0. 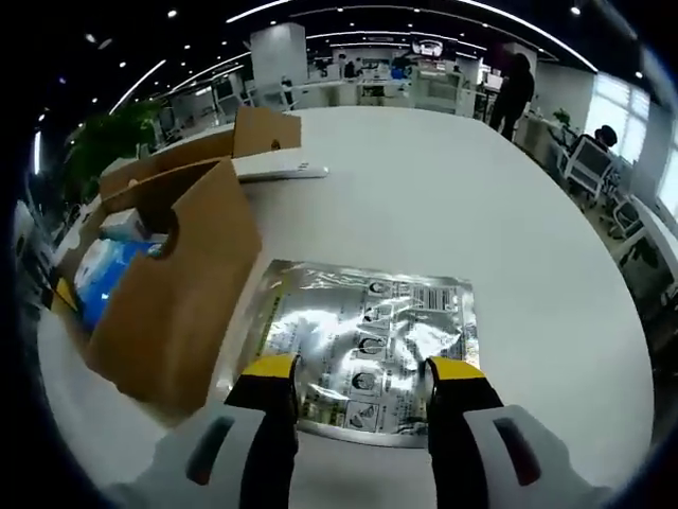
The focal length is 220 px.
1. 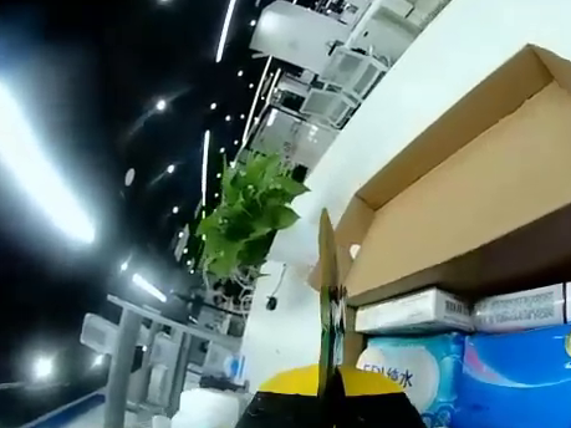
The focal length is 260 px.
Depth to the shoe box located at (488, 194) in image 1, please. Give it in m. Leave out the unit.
0.138
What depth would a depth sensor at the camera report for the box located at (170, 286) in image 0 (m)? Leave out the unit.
0.085
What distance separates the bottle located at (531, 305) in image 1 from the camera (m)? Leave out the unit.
0.106
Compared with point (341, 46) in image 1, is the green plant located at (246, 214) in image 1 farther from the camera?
Nope
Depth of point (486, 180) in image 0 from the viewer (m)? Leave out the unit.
0.281
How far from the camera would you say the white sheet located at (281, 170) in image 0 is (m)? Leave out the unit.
0.303
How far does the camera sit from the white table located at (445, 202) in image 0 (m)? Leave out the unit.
0.235
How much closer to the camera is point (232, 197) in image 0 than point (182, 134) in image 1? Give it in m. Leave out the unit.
3.629
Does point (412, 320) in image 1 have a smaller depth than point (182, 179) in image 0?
Nope
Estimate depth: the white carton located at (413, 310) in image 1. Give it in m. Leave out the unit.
0.184
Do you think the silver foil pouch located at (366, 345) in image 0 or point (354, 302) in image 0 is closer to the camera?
silver foil pouch located at (366, 345) in image 0
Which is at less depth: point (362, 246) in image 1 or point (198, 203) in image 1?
point (362, 246) in image 1
